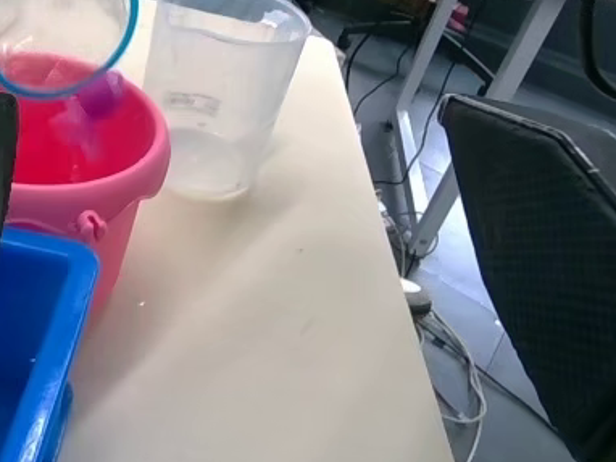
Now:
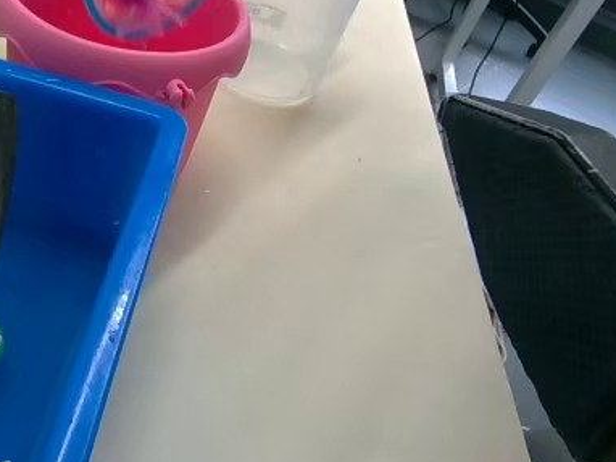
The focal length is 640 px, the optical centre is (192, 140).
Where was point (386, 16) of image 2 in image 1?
[323, 92]
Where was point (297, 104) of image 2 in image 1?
[234, 196]
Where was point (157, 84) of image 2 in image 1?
[68, 218]
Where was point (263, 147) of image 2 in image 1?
[201, 247]
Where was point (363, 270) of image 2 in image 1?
[306, 377]
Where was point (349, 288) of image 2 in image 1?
[291, 400]
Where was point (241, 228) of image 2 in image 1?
[177, 343]
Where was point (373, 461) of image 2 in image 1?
out of view
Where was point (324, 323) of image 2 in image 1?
[266, 445]
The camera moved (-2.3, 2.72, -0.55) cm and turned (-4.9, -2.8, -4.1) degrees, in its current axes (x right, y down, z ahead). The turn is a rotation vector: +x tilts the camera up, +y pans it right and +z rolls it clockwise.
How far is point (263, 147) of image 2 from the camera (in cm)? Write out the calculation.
In image 1: (201, 247)
Lens distortion: small
With the camera's turn undone = (201, 247) rotated by (4.9, 2.8, 4.1) degrees = (226, 193)
Parallax in y = 193 - 147 = 46 px
Pixels from centre = 193 - 140 = 53 px
Depth = (focal length * move down - pixels from centre * move ahead) / parallax = (640 * 2.72 - 53 * (-0.55)) / 46 = (1740.8 - (-29.15)) / 46 = 1769.95 / 46 = 38.5 cm
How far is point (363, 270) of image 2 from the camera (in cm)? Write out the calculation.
In image 1: (306, 377)
Lens distortion: small
With the camera's turn undone = (306, 377) rotated by (4.9, 2.8, 4.1) degrees = (320, 327)
Parallax in y = 327 - 270 = 57 px
Pixels from centre = 327 - 140 = 187 px
Depth = (focal length * move down - pixels from centre * move ahead) / parallax = (640 * 2.72 - 187 * (-0.55)) / 57 = (1740.8 - (-102.85)) / 57 = 1843.65 / 57 = 32.3 cm
